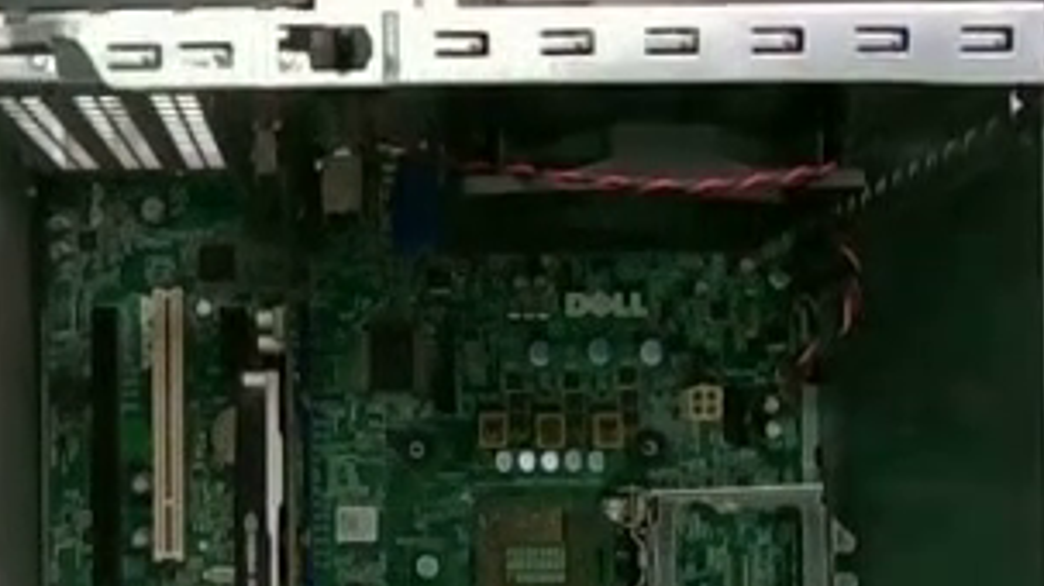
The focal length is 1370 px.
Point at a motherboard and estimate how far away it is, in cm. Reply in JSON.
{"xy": [377, 449], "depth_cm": 43.9}
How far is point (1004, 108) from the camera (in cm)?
31.7
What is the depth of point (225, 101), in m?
0.340
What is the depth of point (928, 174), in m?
0.357
